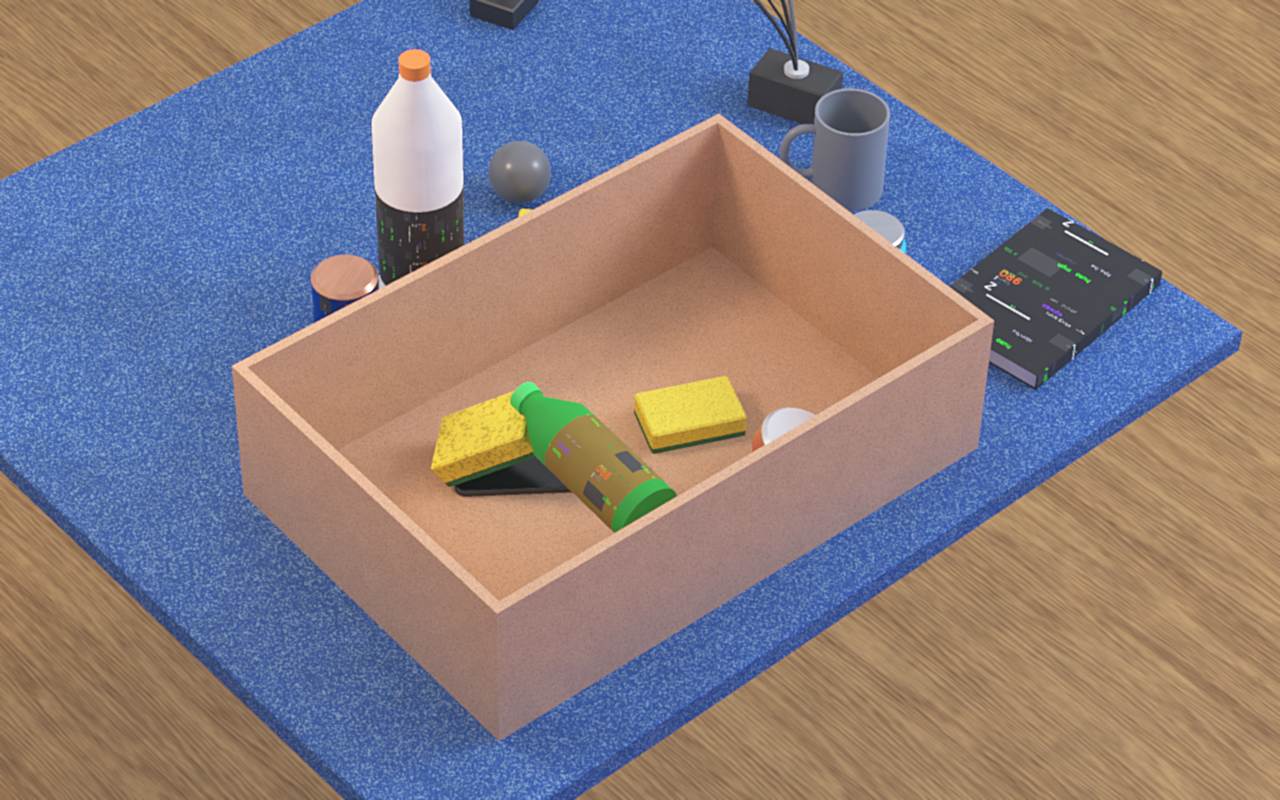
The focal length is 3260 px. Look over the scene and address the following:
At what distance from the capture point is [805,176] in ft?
11.410

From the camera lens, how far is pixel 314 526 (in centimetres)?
305.2

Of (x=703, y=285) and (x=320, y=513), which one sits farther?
(x=703, y=285)

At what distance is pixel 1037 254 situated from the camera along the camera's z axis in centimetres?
340.2

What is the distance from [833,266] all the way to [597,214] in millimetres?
242

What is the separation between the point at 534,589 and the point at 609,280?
1.897 feet

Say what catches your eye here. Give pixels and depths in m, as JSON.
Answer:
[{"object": "mug", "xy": [846, 147], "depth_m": 3.416}, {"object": "book", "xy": [1053, 294], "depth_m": 3.357}]

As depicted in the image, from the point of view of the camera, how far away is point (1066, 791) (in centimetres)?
410.9

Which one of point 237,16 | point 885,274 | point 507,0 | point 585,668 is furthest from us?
point 237,16

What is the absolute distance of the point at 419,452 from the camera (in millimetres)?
3196

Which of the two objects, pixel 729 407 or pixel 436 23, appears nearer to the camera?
pixel 729 407

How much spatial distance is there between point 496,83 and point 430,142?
0.465 metres

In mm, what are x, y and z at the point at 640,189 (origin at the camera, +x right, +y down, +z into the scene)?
(1, -212, 3286)

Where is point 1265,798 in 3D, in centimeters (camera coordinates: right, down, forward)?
(78.8, 50.2, 410.8)

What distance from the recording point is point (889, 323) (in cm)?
322.6

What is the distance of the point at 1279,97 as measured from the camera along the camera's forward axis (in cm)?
513.3

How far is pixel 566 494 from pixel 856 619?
4.021 ft

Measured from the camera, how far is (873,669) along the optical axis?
425.1cm
